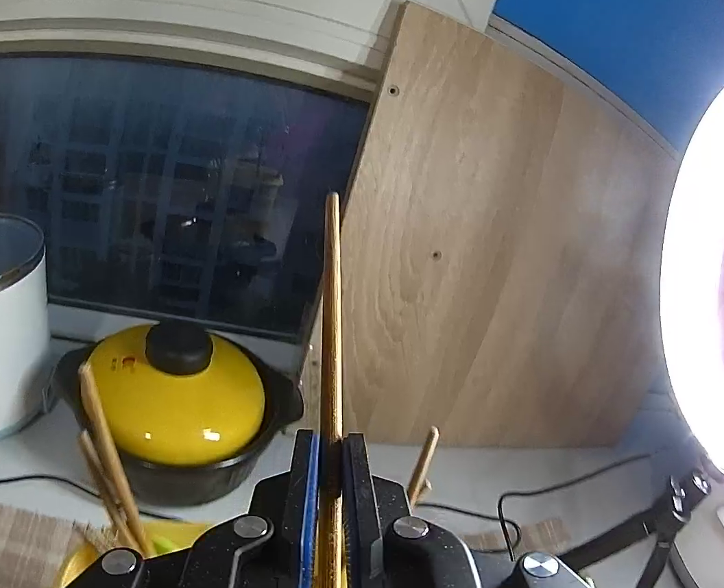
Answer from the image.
What's the depth of the spot at (83, 270) in this frame in inches? No need to be exact. -> 16
In this picture, how far from the camera is the spot at (570, 189) in inches? No need to be exact. -> 15
Answer this for the image: the spot at (521, 405) closer to the camera than the spot at (517, 116)? -> No
The spot at (249, 38) or the spot at (645, 292): which one is farther away from the camera? -> spot at (645, 292)
